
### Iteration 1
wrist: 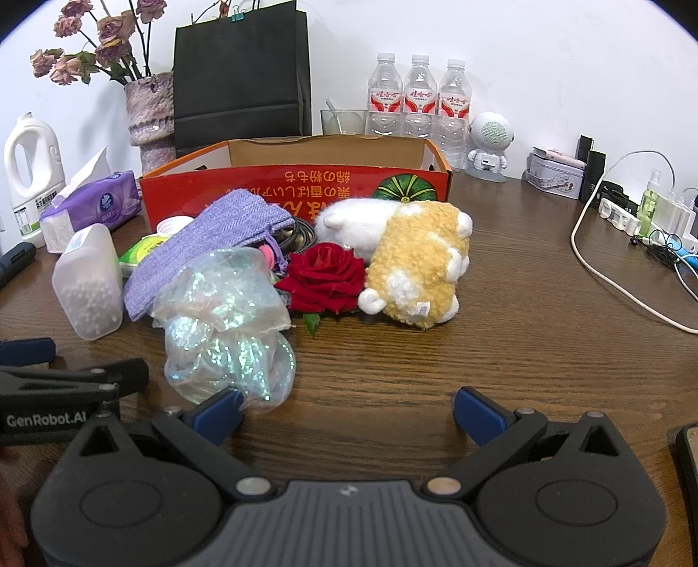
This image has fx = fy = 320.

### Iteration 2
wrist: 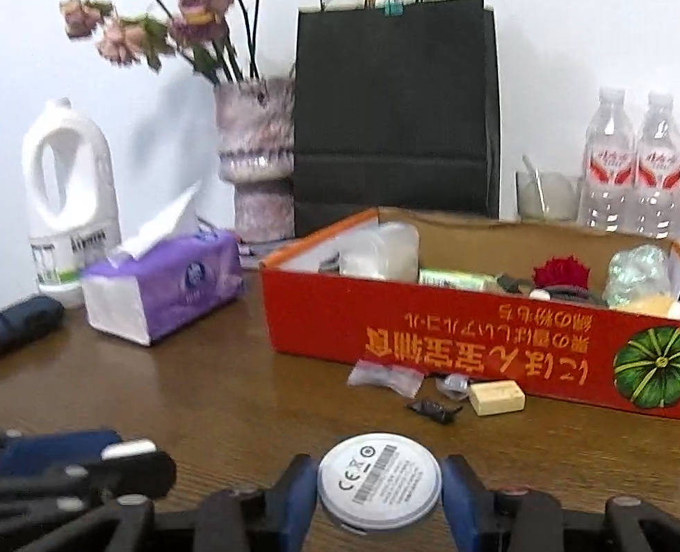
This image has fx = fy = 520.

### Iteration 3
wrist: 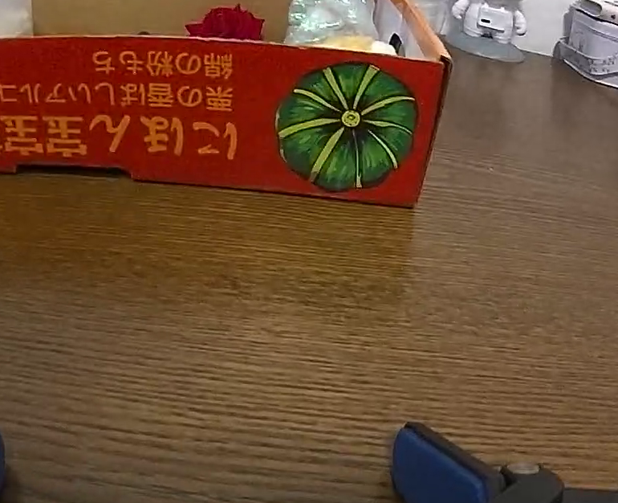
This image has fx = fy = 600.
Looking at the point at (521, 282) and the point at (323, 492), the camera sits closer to the point at (323, 492).
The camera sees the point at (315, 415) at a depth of 16.9 cm.
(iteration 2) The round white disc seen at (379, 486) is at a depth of 12.3 cm.
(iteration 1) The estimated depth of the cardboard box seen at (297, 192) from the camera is 27.8 cm.
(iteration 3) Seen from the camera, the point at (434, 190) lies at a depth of 29.4 cm.
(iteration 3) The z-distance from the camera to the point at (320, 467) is 15.4 cm.
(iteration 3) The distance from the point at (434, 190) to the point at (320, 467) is 17.5 cm.
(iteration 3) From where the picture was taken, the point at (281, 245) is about 23.8 cm away.
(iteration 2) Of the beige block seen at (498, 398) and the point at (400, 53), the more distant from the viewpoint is the point at (400, 53).
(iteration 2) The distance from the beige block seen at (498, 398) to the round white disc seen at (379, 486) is 20.2 cm.
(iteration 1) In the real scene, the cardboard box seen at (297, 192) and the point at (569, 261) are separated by 28.7 cm, point to point.
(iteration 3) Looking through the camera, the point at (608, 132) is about 42.1 cm away.
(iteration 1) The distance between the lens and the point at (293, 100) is 45.0 cm.
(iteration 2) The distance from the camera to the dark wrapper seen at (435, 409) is 30.7 cm.
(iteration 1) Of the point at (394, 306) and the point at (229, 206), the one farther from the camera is the point at (229, 206).
